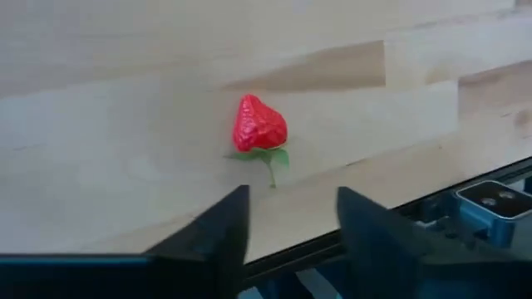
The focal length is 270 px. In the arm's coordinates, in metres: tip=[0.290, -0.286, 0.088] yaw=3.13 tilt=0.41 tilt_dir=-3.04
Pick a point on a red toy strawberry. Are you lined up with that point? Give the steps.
Red toy strawberry: at (259, 124)
Where the gripper would land: (239, 151)
Gap right in the image ≈ 0.006 m
Gap up in the image ≈ 0.021 m
Image right, in the arm's axes = (cos(yaw), sin(yaw)) = (cos(3.13), sin(3.13)) = (-1.000, 0.012)
Image up, in the arm's axes = (-sin(yaw), cos(yaw)) = (-0.012, -1.000)
Move = gap right · image right + gap up · image up = 0.006 · (-1.000, 0.012) + 0.021 · (-0.012, -1.000) = (-0.006, -0.021) m
Goal = tip + move = (0.290, -0.286) + (-0.006, -0.021) = (0.284, -0.307) m
Length of the move = √((-0.006)² + (-0.021)²) = 0.022 m
Lined up (within 0.02 m)? 0.022 ≥ 0.02, so no
